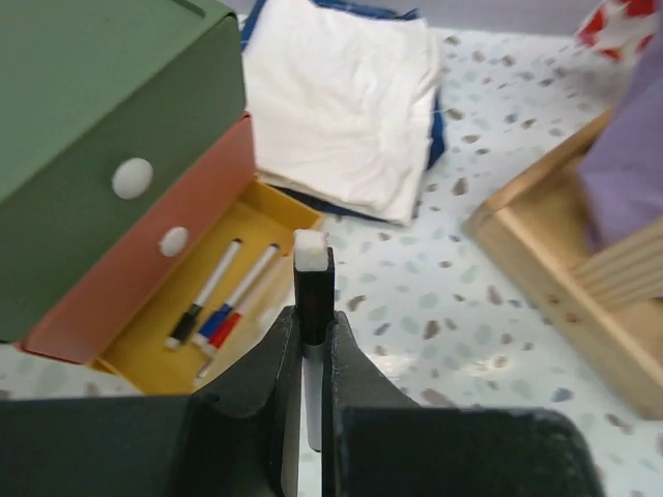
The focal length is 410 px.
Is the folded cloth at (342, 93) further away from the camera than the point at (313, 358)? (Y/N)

Y

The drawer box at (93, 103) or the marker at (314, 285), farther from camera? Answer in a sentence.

Seen from the camera, of the drawer box at (93, 103) and the marker at (314, 285) the further one is the drawer box.

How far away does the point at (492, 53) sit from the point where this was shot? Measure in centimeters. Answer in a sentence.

Relative to the camera, the point at (492, 53) sits at a depth of 53.2 centimeters.

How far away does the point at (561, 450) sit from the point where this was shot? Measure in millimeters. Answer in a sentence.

The point at (561, 450) is at a depth of 31 millimeters.

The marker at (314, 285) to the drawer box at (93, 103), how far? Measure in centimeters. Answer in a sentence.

The distance of the marker at (314, 285) from the drawer box at (93, 103) is about 13.2 centimeters.

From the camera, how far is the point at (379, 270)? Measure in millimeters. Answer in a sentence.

The depth of the point at (379, 270) is 390 millimeters.

